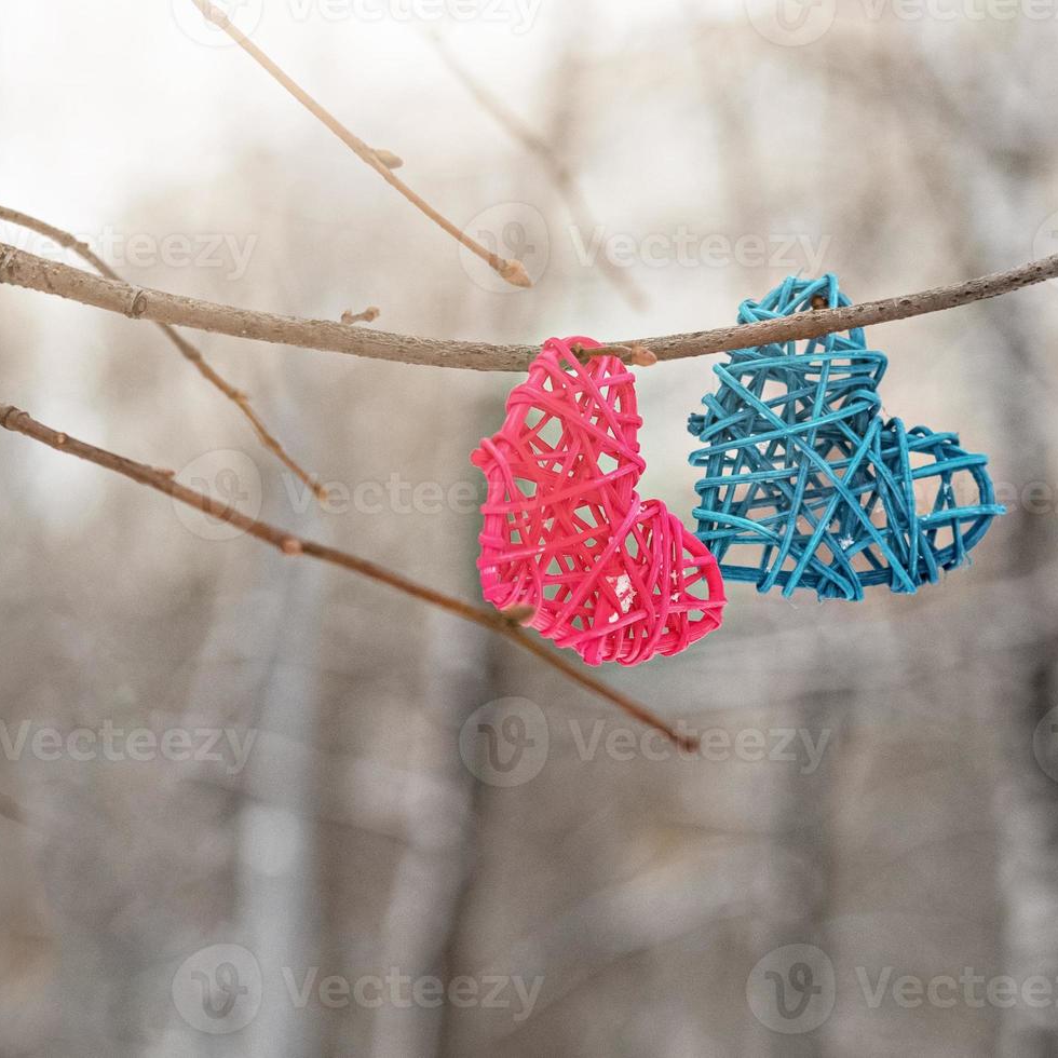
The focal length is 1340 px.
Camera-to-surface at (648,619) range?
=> Approx. 22.4 cm
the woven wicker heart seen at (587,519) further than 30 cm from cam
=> No
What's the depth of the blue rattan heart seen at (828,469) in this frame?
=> Approx. 23.5 cm
